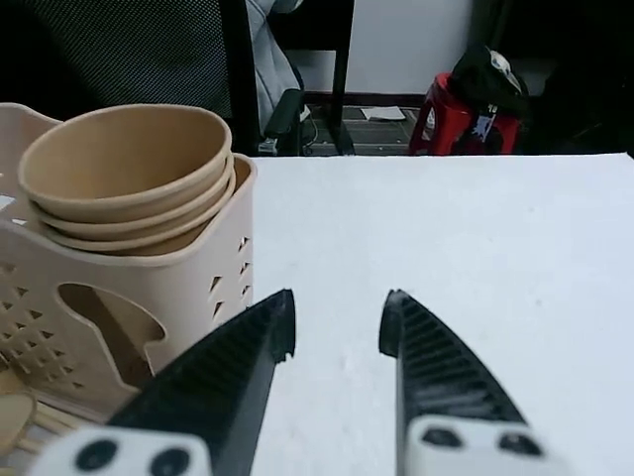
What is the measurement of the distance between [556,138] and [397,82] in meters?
0.77

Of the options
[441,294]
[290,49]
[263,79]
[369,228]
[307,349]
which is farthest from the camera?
[290,49]

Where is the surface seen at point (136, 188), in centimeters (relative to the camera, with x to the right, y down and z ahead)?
(-8.7, -2.2, 20.4)

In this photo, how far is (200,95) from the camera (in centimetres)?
65.9

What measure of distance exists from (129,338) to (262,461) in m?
0.11

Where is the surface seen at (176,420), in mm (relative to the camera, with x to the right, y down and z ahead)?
(-27, 33, 82)

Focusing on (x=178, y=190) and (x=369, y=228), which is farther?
(x=369, y=228)

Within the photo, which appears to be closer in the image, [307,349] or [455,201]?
[307,349]

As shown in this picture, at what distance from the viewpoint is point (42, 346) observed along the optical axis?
0.725 feet

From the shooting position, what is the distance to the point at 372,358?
306 millimetres

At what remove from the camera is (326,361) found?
11.89 inches

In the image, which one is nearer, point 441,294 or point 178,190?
point 178,190

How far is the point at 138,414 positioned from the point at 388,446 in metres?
0.21

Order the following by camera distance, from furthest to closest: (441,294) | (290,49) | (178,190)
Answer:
(290,49), (441,294), (178,190)

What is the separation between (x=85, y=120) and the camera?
17.9cm

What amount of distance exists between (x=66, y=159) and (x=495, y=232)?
13.92 inches

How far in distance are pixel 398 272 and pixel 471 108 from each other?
44.90 inches

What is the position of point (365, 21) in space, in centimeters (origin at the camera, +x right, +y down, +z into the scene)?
(15.8, -90.4, 187.1)

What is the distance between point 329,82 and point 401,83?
33.8 centimetres

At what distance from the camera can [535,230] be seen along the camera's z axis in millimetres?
423

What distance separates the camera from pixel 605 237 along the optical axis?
0.42 meters

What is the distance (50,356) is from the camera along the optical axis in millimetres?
226

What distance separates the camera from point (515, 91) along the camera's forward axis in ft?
4.32
